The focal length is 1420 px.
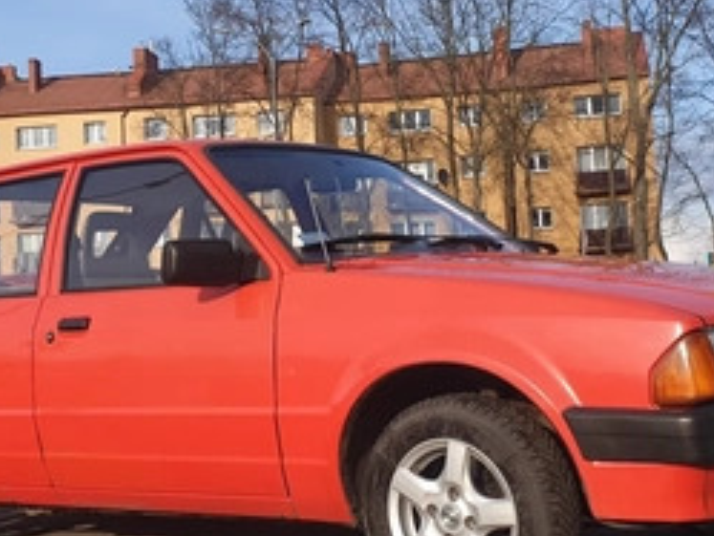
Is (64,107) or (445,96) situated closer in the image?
(445,96)

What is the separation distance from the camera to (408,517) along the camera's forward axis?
187 inches

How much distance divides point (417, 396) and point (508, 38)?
46.7 metres

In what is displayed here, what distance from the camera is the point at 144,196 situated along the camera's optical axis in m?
5.79

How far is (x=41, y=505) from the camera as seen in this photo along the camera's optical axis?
20.0 feet

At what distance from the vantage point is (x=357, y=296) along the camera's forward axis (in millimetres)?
4878

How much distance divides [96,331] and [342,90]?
49.7 m

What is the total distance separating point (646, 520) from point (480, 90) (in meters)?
48.3

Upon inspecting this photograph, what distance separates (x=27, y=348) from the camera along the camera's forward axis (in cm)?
585

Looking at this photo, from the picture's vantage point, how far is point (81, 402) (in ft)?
18.5

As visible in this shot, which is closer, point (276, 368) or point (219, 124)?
point (276, 368)

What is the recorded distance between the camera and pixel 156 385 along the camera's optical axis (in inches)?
211

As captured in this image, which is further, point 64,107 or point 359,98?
point 64,107

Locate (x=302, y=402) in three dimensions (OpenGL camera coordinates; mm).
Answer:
(-190, -463, -4951)

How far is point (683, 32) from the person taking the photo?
157 feet

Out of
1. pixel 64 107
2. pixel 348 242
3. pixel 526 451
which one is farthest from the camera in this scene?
pixel 64 107

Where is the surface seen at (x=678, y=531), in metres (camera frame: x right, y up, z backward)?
(1.38, -1.13, -6.23)

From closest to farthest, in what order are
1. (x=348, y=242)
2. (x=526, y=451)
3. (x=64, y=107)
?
(x=526, y=451), (x=348, y=242), (x=64, y=107)

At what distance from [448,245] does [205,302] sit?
40.3 inches

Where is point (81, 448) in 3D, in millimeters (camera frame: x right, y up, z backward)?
(-1094, -713, -5679)

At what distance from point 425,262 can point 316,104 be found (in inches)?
2369

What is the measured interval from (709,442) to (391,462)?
106cm

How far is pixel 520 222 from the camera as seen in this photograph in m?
58.1
